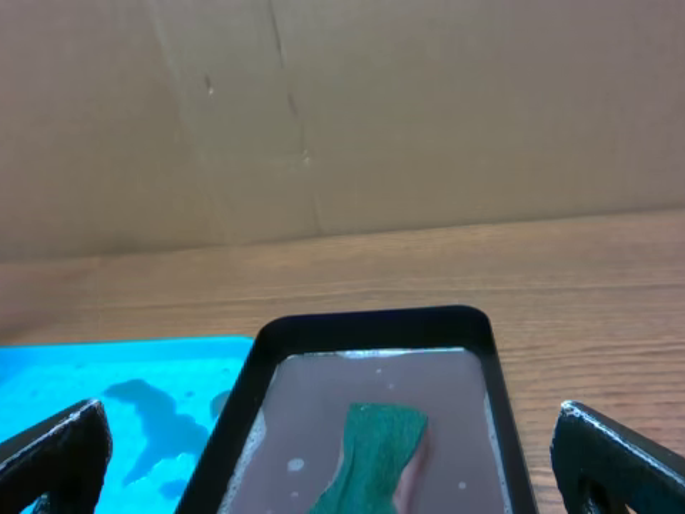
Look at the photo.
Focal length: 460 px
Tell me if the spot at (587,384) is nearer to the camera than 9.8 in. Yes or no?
no
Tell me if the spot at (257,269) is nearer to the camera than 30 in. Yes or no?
yes
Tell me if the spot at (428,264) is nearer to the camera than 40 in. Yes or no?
yes
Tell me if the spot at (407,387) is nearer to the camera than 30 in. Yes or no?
yes
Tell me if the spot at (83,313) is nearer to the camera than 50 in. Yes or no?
yes
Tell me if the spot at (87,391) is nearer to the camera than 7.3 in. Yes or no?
no
